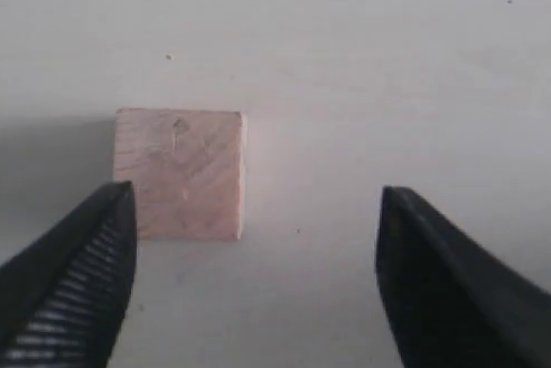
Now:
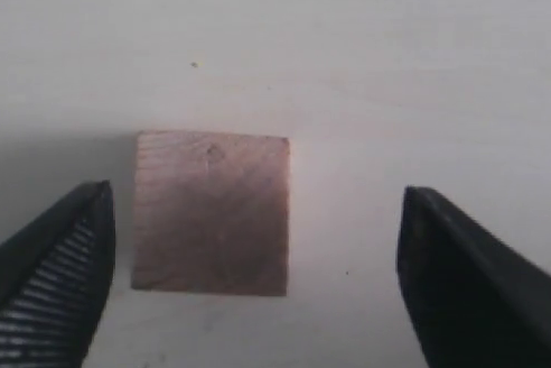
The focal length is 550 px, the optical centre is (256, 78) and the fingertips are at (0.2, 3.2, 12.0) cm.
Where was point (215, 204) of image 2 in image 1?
[180, 167]
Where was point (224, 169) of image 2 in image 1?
[188, 139]
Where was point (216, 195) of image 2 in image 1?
[181, 160]
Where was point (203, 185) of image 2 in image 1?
[170, 152]
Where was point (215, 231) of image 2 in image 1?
[180, 189]
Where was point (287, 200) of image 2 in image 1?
[239, 161]
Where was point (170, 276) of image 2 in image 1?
[143, 227]
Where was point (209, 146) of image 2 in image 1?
[176, 120]
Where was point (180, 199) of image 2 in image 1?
[152, 164]
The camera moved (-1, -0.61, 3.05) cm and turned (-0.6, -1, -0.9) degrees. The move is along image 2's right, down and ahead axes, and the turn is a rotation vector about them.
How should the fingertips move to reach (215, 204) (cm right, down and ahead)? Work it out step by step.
Match in image 1: (180, 167)
Lens distortion: small
With the camera's turn undone = (180, 167) rotated by (0.6, 1, 0.9) degrees = (189, 160)
Shift in y = 160 − 204 = -44 px
Pixels from centre = 160 − 78 = 82 px
Depth = (focal length × move down − pixels from centre × move ahead) / shift = (550 × (-0.61) − 82 × 3.05) / (-44) = (-335.5 − 250.1) / (-44) = -585.6 / (-44) = 13.3 cm
Right of the camera = (x − centre x) × depth / focal length = (215 − 256) × 13.3 / 550 = -1.0 cm
Down from the camera = (y − centre y) × depth / focal length = (204 − 78) × 13.3 / 550 = 3.0 cm
From the fingertips = (right, down, depth) − fingertips = (-1.0, 3.0, 13.3) − (0.2, 3.2, 12.0) = (-1.2, -0.2, 1.3) cm
Between the fingers? maybe
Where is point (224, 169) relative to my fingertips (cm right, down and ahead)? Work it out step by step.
Match in image 1: (188, 139)
Lens distortion: small
With the camera's turn undone = (188, 139) rotated by (0.6, 1, 0.9) degrees = (197, 132)
Shift in y = 132 − 169 = -37 px
Pixels from centre = 132 − 78 = 54 px
Depth = (focal length × move down − pixels from centre × move ahead) / shift = (550 × (-0.61) − 54 × 3.05) / (-37) = (-335.5 − 164.7) / (-37) = -500.2 / (-37) = 13.5 cm
Right of the camera = (x − centre x) × depth / focal length = (224 − 256) × 13.5 / 550 = -0.8 cm
Down from the camera = (y − centre y) × depth / focal length = (169 − 78) × 13.5 / 550 = 2.2 cm
From the fingertips = (right, down, depth) − fingertips = (-0.8, 2.2, 13.5) − (0.2, 3.2, 12.0) = (-1.0, -1.0, 1.5) cm
Between the fingers? no
